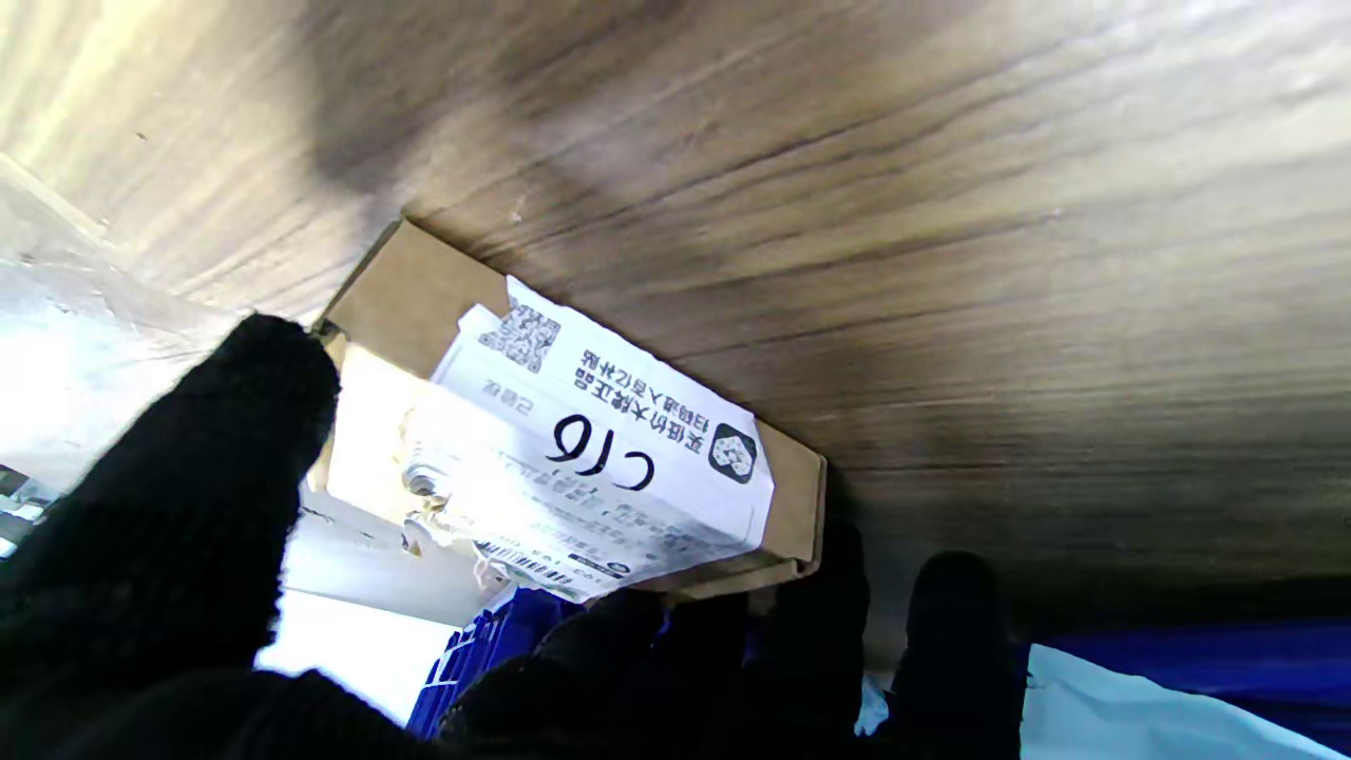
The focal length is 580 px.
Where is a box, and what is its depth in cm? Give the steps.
Location: (678, 489)
Opposite edges: (320, 333), (782, 581)
Span in pixels = √((782 - 320)² + (581 - 333)²) = 524 px
Physical span ≈ 9.5 cm
Depth = focal length · physical span / span in pixels = 580 · 9.5 / 524 = 10.5 cm
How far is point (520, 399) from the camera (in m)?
0.099
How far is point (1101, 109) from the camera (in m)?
0.066
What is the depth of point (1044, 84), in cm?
6.6
